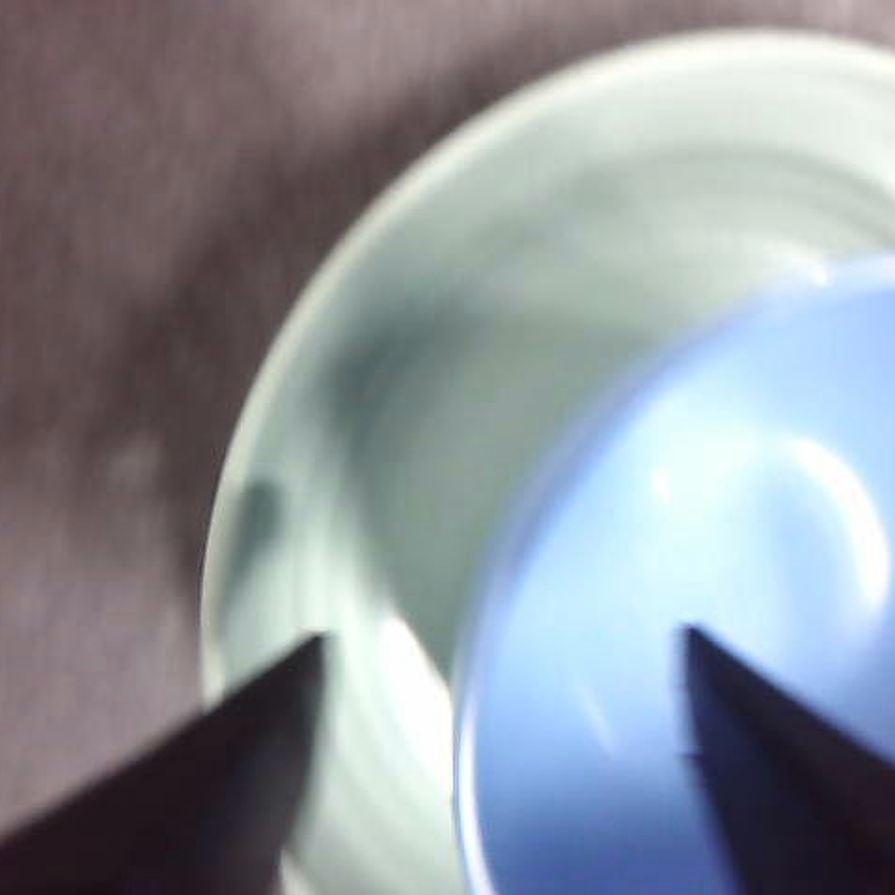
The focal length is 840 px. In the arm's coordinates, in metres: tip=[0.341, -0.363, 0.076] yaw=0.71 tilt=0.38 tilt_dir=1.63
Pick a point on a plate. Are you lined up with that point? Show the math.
Plate: at (674, 176)
Spot straight below the gripper: (461, 587)
Gap right in the image ≈ 0.042 m
Gap up in the image ≈ 0.079 m
Image right, in the arm's axes = (cos(yaw), sin(yaw)) = (cos(0.71), sin(0.71)) = (0.758, 0.652)
Image up, in the arm's axes = (-sin(yaw), cos(yaw)) = (-0.652, 0.758)
Move = gap right · image right + gap up · image up = 0.042 · (0.758, 0.652) + 0.079 · (-0.652, 0.758) = (-0.020, 0.087) m
Goal = tip + move = (0.341, -0.363) + (-0.020, 0.087) = (0.321, -0.276) m
Distance to move = √((-0.020)² + 0.087²) = 0.089 m
Lined up (within 0.02 m)? 0.089 ≥ 0.02, so no
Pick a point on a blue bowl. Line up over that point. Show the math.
Blue bowl: at (839, 483)
Spot straight below the gripper: (461, 587)
Gap right in the image ≈ 0.078 m
Gap up in the image ≈ 0.019 m
Image right, in the arm's axes = (cos(yaw), sin(yaw)) = (cos(0.71), sin(0.71)) = (0.758, 0.652)
Image up, in the arm's axes = (-sin(yaw), cos(yaw)) = (-0.652, 0.758)
Move = gap right · image right + gap up · image up = 0.078 · (0.758, 0.652) + 0.019 · (-0.652, 0.758) = (0.047, 0.065) m
Goal = tip + move = (0.341, -0.363) + (0.047, 0.065) = (0.388, -0.298) m
Distance to move = √(0.047² + 0.065²) = 0.080 m
Lined up before moving (within 0.02 m)? 0.080 ≥ 0.02, so no
